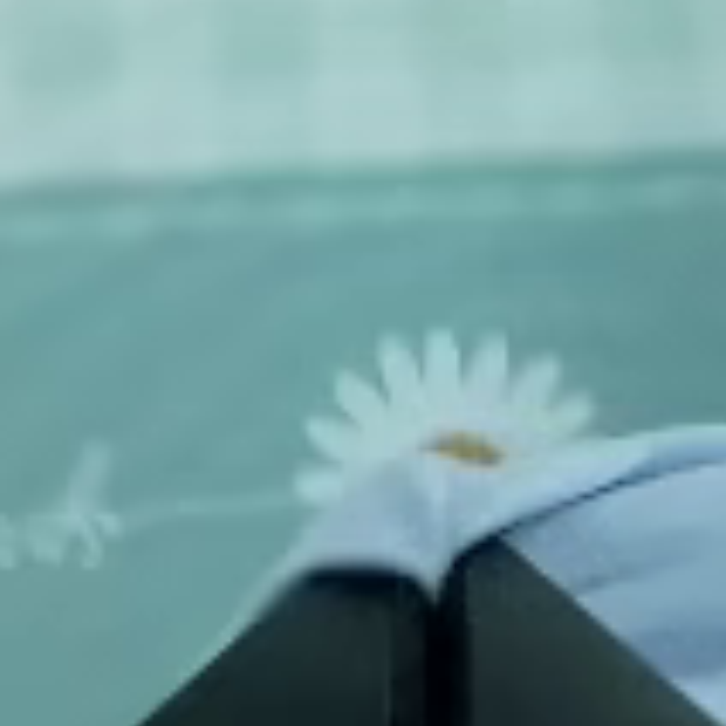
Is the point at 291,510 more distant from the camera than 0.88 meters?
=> No
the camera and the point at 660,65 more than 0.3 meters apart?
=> Yes
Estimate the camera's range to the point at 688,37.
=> I'd say 0.665 meters.
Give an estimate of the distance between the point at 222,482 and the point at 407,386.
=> approx 0.077 meters
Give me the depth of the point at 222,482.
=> Around 0.608 meters.
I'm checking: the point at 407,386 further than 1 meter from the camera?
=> No
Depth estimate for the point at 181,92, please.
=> It's 0.648 meters away.
